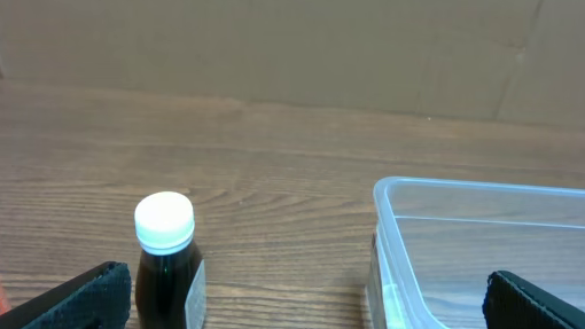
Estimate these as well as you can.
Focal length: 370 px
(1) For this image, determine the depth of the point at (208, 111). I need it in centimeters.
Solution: It's about 56.0 cm away.
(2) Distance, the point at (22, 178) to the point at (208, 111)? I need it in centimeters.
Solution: Straight line: 24.6 cm.
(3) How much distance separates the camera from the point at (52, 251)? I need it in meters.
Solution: Depth: 0.312 m.
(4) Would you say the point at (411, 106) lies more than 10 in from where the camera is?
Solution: Yep.
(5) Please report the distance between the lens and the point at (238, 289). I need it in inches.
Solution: Around 11.6 in.
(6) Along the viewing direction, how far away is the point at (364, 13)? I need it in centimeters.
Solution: The point at (364, 13) sits about 53.6 cm away.
